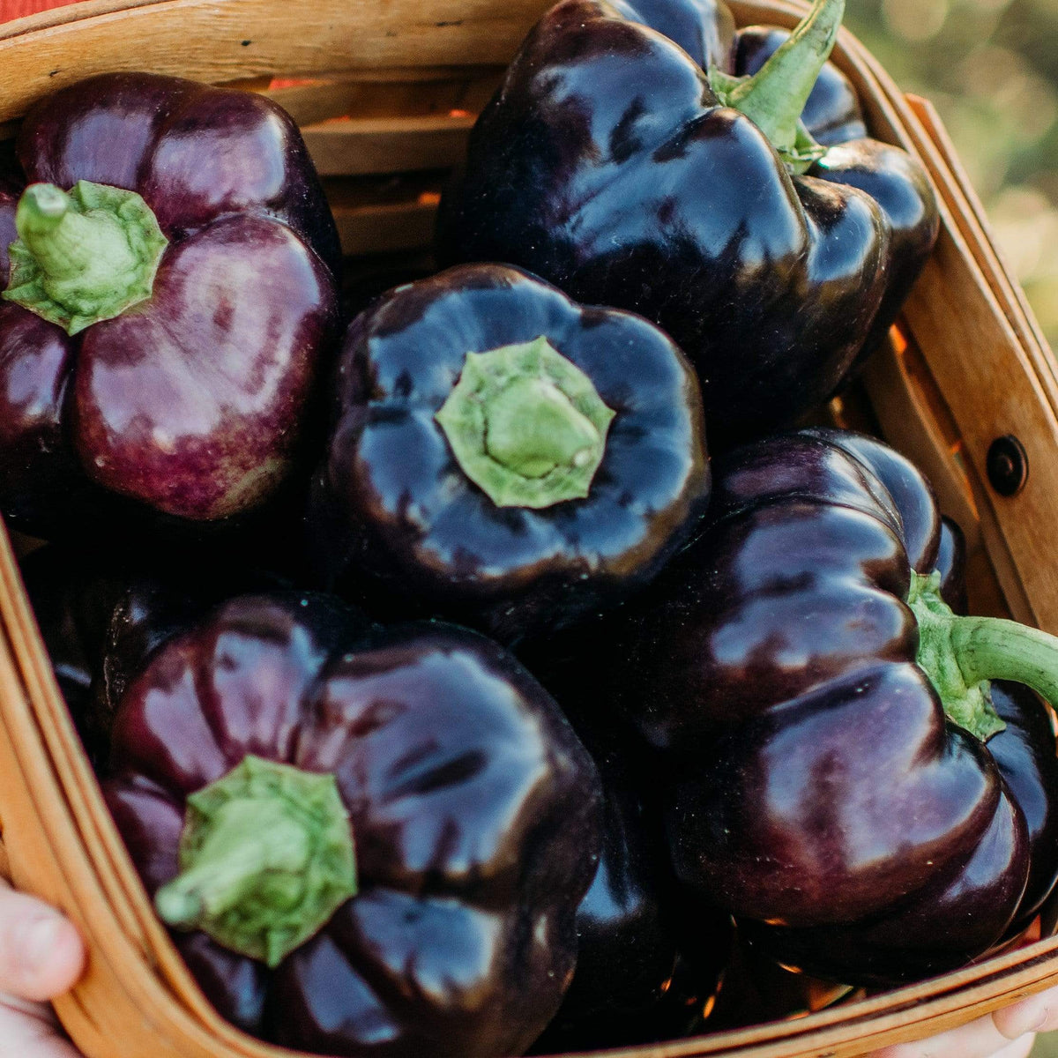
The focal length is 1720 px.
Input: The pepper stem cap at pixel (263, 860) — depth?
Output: 293 mm
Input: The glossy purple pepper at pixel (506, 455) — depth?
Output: 327 mm
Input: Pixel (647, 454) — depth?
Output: 340 mm
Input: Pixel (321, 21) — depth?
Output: 415 mm
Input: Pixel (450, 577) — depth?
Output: 328 mm
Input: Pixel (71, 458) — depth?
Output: 351 mm
